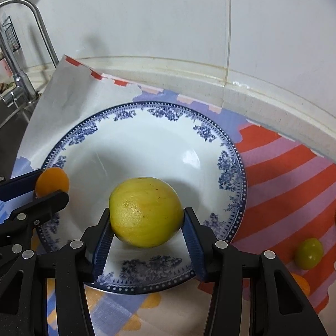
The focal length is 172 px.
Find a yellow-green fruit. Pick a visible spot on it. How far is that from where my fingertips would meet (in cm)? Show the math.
Where the fingertips would meet: at (149, 212), depth ≈ 12.9 cm
Yellow-green fruit: at (146, 211), depth ≈ 9.6 cm
Ahead = object depth - fingertip depth = 9.6 - 12.9 = -3.3 cm
Right of the fingertips ≈ -0.2 cm
Down from the fingertips ≈ -1.0 cm
Distance = √(ahead² + right² + down²) = √((-3.3)² + (-0.2)² + (-1.0)²) = 3.5 cm
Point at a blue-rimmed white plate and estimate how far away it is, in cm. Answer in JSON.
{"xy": [229, 162], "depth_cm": 15.2}
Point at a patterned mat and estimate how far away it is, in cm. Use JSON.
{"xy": [285, 174], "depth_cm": 14.2}
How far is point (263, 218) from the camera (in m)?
0.12
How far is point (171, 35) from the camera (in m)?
0.17
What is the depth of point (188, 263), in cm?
10.6
